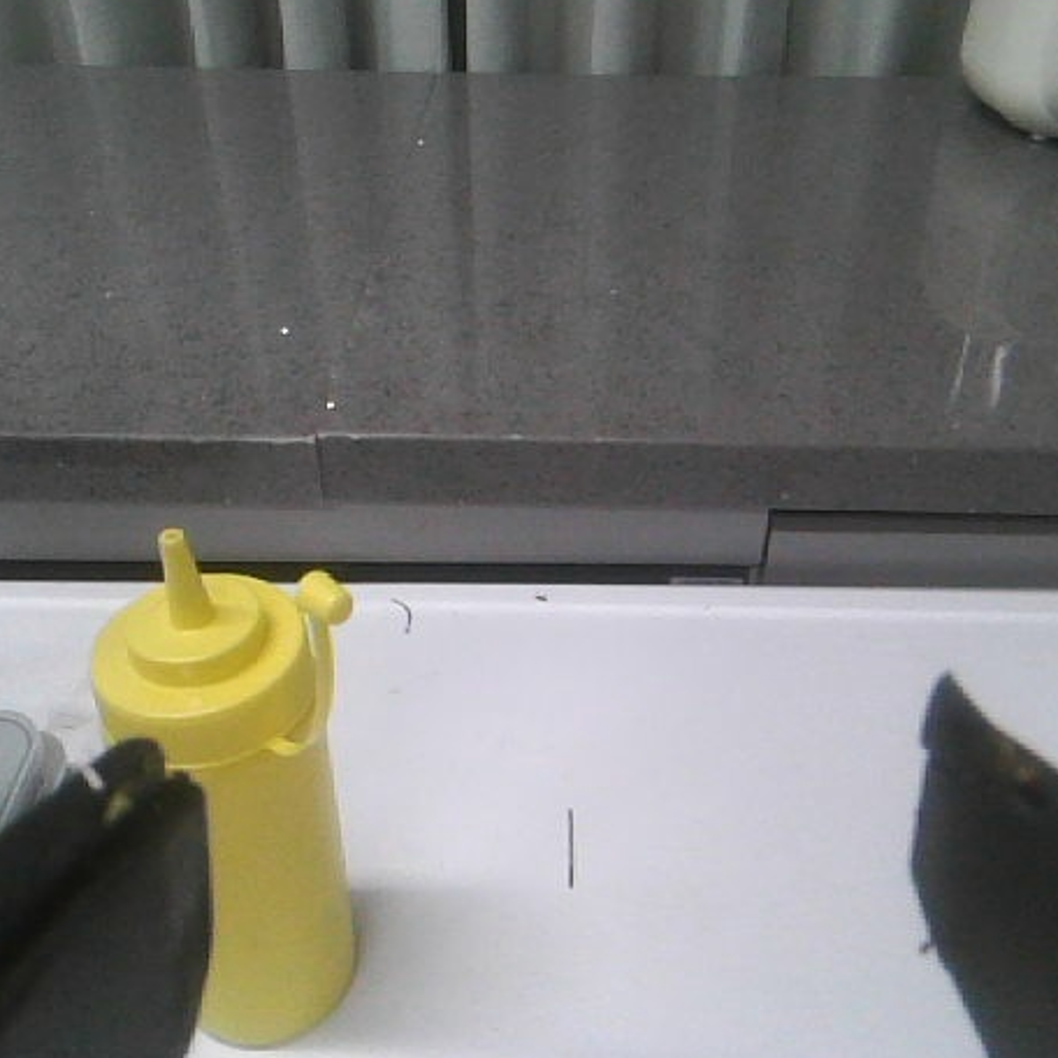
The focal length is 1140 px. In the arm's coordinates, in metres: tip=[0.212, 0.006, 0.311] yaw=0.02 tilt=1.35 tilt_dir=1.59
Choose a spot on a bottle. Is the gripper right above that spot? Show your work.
Bottle: at (214, 667)
Spot straight below the gripper: below the image
Error right in the image ~ -0.091 m
Error up in the image ~ 0.152 m
Image right, in the arm's axes = (cos(yaw), sin(yaw)) = (cos(0.02), sin(0.02)) = (1.000, 0.020)
Image up, in the arm's axes = (-sin(yaw), cos(yaw)) = (-0.020, 1.000)
Move = error right * image right + error up * image up = -0.091 * (1.000, 0.020) + 0.152 * (-0.020, 1.000) = (-0.094, 0.150) m
Target = tip + move = (0.212, 0.006) + (-0.094, 0.150) = (0.118, 0.156) m
Length of the move = sqrt((-0.094)**2 + 0.150**2) = 0.177 m
Lined up (within 0.02 m)? 0.177 >= 0.02, so no
